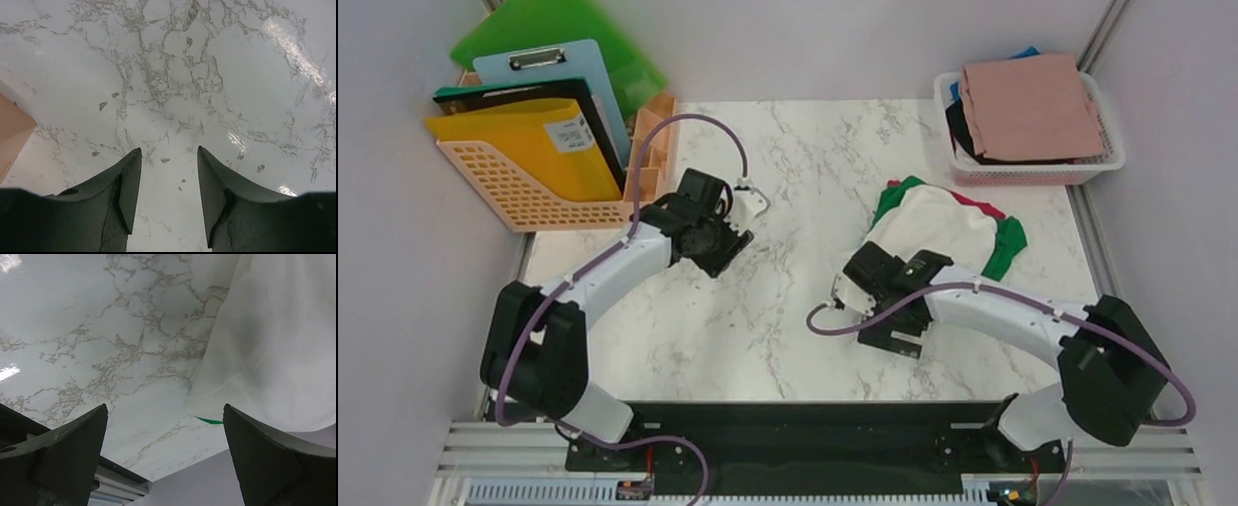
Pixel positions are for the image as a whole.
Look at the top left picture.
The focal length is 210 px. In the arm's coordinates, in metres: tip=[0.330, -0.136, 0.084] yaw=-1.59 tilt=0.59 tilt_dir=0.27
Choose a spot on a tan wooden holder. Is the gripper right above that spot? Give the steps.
Tan wooden holder: pixel (10, 137)
Where the gripper would land: (182, 122)
Gap right in the image ≈ -0.176 m
Gap up in the image ≈ -0.012 m
Image right, in the arm's axes = (cos(yaw), sin(yaw)) = (cos(-1.59), sin(-1.59)) = (-0.019, -1.000)
Image up, in the arm's axes = (-sin(yaw), cos(yaw)) = (1.000, -0.019)
Move = gap right × image right + gap up × image up = -0.176 × (-0.019, -1.000) + (-0.012) × (1.000, -0.019) = (-0.009, 0.176) m
Target = tip + move = (0.330, -0.136) + (-0.009, 0.176) = (0.321, 0.040) m
Distance to move = √((-0.009)² + 0.176²) = 0.176 m
Lined up (within 0.02 m)? 0.176 ≥ 0.02, so no
